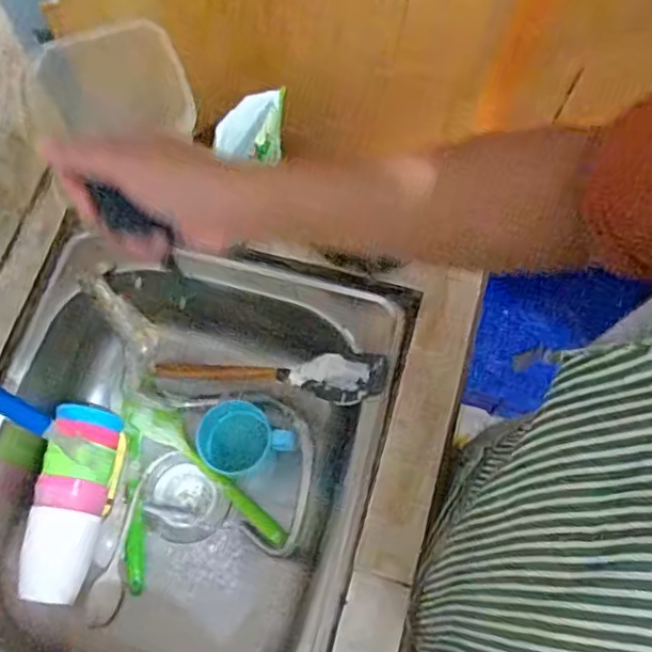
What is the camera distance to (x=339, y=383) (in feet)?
2.202

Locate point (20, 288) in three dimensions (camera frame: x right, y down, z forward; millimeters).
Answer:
(-319, -36, 669)

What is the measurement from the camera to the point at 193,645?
2.172 ft

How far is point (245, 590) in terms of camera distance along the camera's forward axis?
2.316 ft

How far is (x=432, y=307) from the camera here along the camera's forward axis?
656mm

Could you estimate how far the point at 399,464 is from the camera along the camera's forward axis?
603mm

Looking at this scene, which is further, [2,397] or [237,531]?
[237,531]

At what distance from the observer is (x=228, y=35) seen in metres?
0.665

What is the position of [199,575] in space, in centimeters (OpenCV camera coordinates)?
(-14.6, 28.6, 70.6)

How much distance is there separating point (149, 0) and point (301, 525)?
1.801ft

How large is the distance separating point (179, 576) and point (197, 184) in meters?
0.484

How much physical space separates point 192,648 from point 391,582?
0.252 meters

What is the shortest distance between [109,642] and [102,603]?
43mm

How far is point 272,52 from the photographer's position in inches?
27.30

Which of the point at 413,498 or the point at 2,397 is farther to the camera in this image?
the point at 413,498

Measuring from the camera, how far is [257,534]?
0.713 metres

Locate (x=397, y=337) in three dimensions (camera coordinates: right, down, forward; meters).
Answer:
(0.070, 0.015, 0.659)

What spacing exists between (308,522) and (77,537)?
0.261 meters

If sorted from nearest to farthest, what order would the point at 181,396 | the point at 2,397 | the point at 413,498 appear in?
the point at 2,397, the point at 413,498, the point at 181,396

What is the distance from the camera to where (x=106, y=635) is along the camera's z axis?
0.643 m

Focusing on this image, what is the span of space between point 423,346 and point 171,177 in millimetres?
332

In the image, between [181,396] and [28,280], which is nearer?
[28,280]

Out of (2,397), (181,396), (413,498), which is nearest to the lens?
(2,397)
